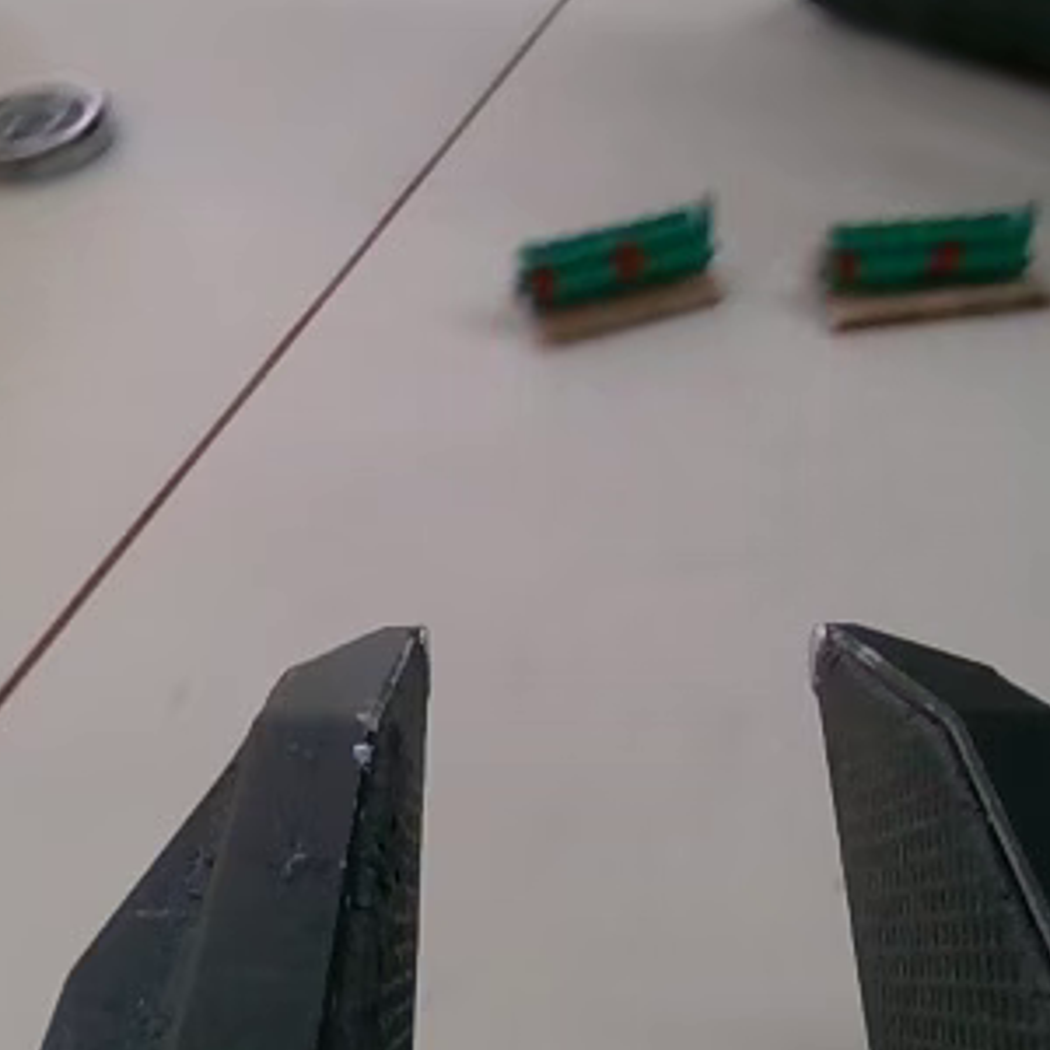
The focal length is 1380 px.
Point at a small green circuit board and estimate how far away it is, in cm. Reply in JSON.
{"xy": [890, 257], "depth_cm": 30.8}
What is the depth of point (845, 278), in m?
0.312
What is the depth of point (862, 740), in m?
0.089
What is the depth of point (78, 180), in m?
0.401
